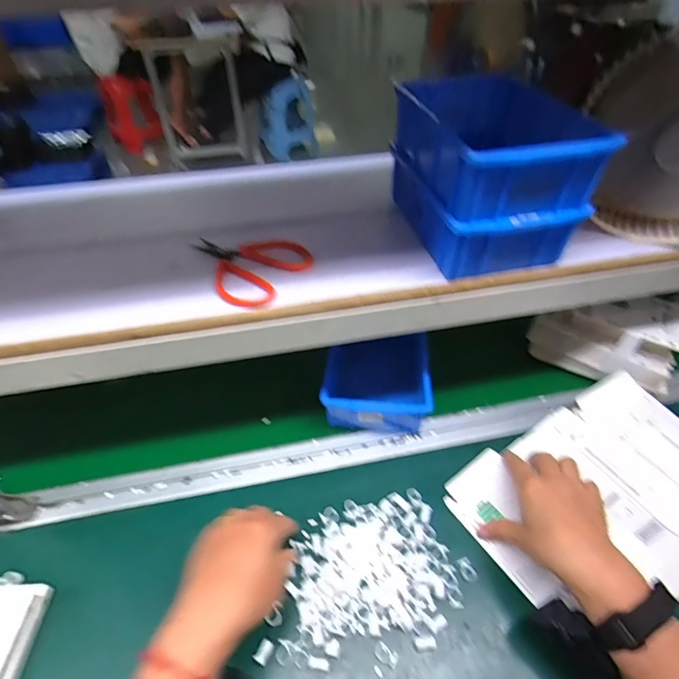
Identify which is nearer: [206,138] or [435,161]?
[435,161]

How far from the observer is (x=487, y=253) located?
1.271 ft

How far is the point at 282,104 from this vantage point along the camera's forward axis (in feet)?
8.530

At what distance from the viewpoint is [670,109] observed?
1.222 feet

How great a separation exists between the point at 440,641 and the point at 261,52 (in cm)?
274.5

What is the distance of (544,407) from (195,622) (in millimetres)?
488

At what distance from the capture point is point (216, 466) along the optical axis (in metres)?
0.526

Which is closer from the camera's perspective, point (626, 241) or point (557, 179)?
point (557, 179)

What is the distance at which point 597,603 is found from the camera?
1.124ft

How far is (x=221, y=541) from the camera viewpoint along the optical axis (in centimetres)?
34.8

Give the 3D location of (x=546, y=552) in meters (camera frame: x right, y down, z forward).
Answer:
(0.184, 0.189, 0.378)

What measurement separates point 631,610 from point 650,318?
1.291 ft

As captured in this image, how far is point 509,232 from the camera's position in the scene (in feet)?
1.205

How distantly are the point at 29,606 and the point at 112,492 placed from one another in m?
0.127

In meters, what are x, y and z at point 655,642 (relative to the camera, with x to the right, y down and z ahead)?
(0.238, 0.228, 0.321)

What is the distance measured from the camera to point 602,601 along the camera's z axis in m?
0.340

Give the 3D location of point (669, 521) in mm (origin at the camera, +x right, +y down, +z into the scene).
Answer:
(332, 183, 428)

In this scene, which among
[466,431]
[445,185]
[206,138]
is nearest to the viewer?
[445,185]

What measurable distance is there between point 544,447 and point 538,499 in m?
0.114

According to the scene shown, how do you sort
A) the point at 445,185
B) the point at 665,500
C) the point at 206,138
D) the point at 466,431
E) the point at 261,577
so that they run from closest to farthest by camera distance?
the point at 261,577, the point at 445,185, the point at 665,500, the point at 466,431, the point at 206,138

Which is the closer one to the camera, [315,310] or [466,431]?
[315,310]

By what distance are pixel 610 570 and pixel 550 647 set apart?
8.4 cm

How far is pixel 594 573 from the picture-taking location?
349 mm
